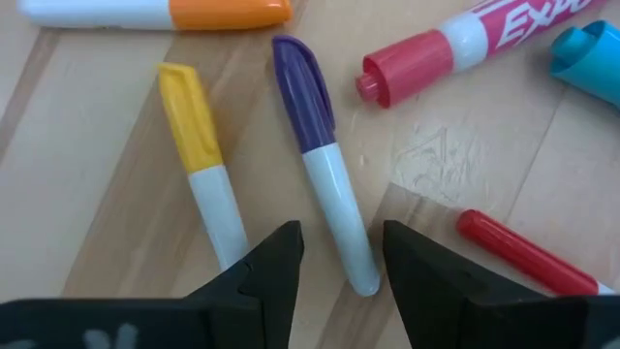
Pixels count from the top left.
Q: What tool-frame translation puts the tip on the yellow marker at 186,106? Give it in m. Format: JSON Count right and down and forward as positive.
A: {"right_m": -0.047, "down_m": -0.043, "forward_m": -0.002}
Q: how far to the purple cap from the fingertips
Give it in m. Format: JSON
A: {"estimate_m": 0.054}
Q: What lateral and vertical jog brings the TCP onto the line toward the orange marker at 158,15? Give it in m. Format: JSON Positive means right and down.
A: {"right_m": -0.057, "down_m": -0.068}
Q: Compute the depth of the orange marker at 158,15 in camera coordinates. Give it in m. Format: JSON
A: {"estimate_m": 0.095}
